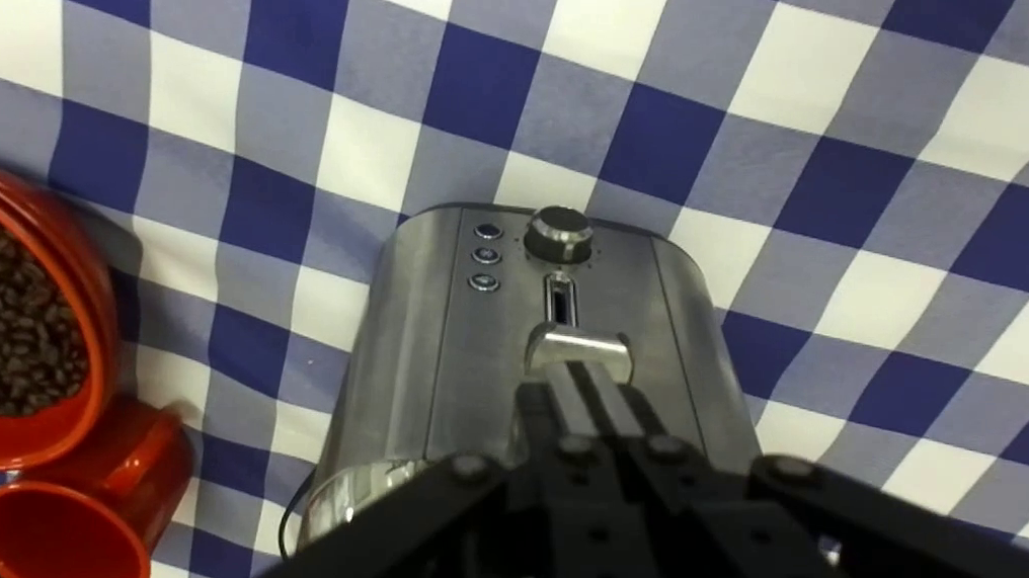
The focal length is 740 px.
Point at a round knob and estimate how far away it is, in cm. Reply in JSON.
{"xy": [558, 237], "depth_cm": 27.2}
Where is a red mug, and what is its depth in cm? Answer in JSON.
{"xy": [67, 525], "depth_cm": 40.1}
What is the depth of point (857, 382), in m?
0.355
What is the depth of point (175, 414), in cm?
41.7
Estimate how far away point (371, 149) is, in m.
0.325
